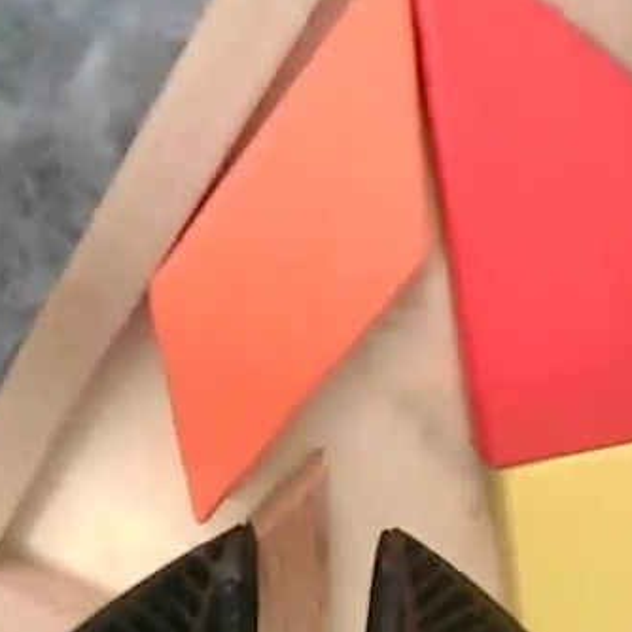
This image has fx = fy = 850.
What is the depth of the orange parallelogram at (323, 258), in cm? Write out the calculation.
True span: about 2.6 cm
Edges: (217, 185), (389, 304)
Span in pixels = sqrt((389 - 217)^2 + (304 - 185)^2) = 209 px
Depth = focal length * true span / span in pixels = 850 * 2.6 / 209 = 10.6 cm
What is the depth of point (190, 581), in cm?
10.9
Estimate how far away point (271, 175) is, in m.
0.103
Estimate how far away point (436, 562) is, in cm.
11.5
